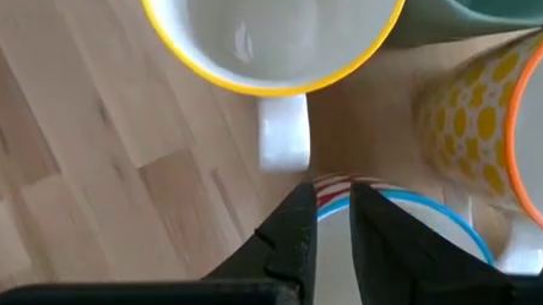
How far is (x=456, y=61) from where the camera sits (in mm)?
227

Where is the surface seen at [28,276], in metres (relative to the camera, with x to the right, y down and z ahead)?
(-0.162, 0.083, 0.281)

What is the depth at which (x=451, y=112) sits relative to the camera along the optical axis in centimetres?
16.8

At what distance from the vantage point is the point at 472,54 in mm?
227

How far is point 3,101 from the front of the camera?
0.269 meters

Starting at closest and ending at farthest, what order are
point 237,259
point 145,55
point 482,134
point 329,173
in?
1. point 237,259
2. point 482,134
3. point 329,173
4. point 145,55

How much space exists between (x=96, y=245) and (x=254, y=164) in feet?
0.393

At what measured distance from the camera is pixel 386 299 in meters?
0.076

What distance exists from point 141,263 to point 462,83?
0.763 feet

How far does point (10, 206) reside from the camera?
27.6 centimetres

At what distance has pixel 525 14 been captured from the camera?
0.156 m

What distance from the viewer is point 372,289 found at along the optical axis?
0.278ft

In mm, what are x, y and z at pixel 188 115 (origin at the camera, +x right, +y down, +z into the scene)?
(-56, -25, 273)

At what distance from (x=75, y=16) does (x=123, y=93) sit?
0.191ft

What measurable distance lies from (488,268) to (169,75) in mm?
242

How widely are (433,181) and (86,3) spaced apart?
249mm

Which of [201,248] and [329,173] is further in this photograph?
[201,248]

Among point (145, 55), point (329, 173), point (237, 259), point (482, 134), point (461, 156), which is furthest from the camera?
point (145, 55)

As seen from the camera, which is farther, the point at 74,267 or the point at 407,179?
the point at 74,267

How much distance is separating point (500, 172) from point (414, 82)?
0.356ft

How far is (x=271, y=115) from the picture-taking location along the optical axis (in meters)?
0.132

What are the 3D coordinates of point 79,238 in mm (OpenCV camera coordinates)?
(-129, 57, 279)

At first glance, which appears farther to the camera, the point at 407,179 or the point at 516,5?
the point at 407,179
